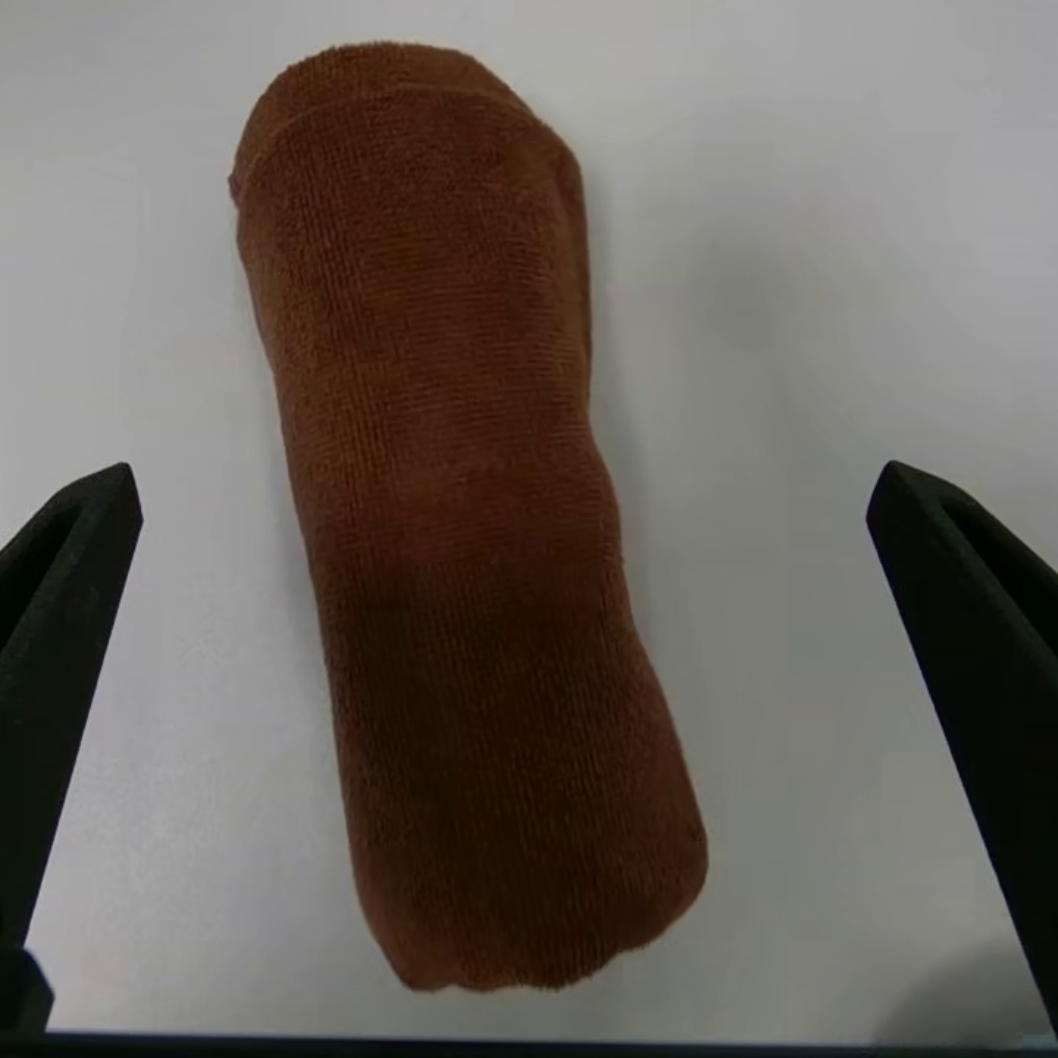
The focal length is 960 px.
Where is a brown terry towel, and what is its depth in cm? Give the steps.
Location: (525, 832)
Opposite edges: (306, 543), (611, 487)
Apparent size = √((611 − 306)² + (543 − 487)²) = 310 px
Actual size ≈ 5.4 cm
Depth = focal length × actual size ÷ apparent size = 960 × 5.4 ÷ 310 = 16.7 cm
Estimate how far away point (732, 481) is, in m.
0.218
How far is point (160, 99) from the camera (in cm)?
22.5
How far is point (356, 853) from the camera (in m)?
0.164
